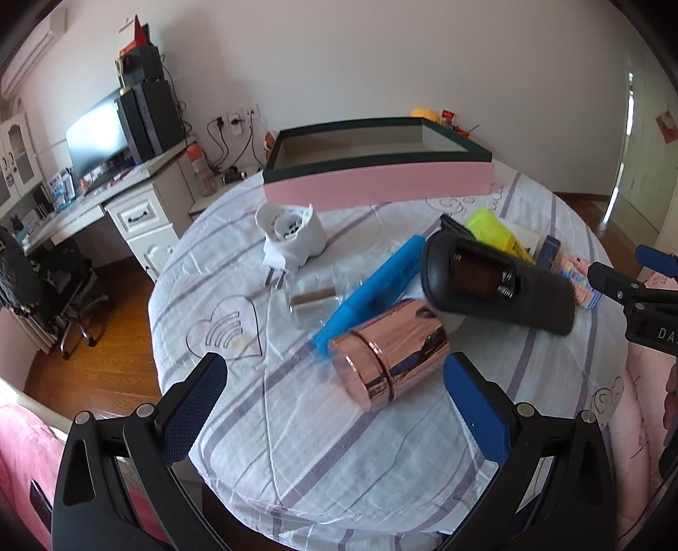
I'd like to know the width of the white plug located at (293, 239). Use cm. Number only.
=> 5.1
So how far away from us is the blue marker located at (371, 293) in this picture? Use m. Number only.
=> 0.161
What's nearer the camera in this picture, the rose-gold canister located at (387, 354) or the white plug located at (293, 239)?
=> rose-gold canister
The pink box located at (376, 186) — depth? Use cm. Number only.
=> 27.8
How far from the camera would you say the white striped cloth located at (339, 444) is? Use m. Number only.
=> 0.119
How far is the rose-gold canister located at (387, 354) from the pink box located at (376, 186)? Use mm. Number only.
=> 214
